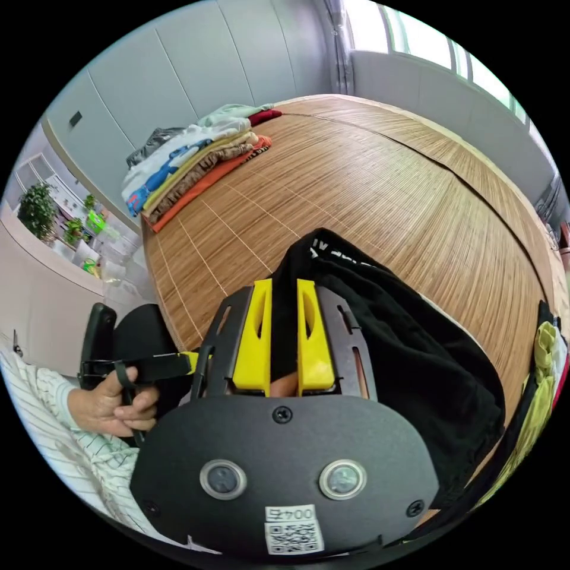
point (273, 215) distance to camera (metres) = 0.307
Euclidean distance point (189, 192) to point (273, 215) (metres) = 0.287
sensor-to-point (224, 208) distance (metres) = 0.342
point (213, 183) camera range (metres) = 0.398
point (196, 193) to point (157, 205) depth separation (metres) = 0.058
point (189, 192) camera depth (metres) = 0.373
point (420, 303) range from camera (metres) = 0.172
